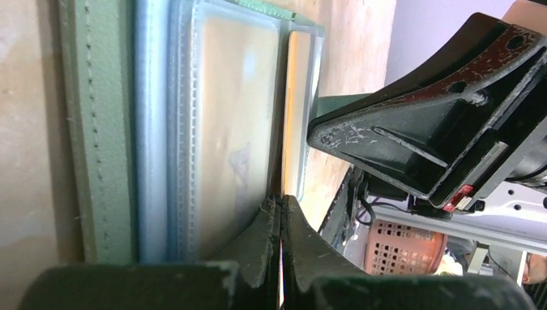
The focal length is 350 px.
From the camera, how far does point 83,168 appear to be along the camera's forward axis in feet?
0.220

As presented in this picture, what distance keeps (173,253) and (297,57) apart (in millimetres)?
100

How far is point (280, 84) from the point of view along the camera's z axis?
0.148 m

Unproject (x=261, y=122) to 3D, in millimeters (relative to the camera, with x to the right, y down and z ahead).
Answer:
(-5, -12, 135)

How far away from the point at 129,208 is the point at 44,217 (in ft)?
0.058

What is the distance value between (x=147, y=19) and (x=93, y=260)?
0.051 meters

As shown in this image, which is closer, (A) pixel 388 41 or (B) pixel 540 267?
(A) pixel 388 41

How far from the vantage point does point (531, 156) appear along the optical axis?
7.74 inches

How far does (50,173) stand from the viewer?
6.3cm

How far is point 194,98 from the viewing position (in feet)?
0.292

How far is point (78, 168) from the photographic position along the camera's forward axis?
0.220 feet

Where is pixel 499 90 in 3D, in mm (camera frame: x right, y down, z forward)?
(116, -33, 176)

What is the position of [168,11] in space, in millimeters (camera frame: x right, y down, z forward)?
(-22, -31, 75)

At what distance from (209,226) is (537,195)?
1.492 ft

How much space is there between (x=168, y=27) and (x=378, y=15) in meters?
0.414

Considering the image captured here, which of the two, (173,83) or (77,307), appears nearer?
(77,307)

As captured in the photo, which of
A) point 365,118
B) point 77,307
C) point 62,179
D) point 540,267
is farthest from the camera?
point 540,267

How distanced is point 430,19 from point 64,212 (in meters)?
0.745

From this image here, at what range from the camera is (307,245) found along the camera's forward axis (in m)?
0.090

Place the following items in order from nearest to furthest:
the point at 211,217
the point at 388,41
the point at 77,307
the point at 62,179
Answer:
the point at 77,307
the point at 62,179
the point at 211,217
the point at 388,41

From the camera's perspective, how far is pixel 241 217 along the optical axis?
131 millimetres

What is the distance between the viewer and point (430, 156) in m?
0.194

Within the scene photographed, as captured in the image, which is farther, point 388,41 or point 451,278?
point 388,41
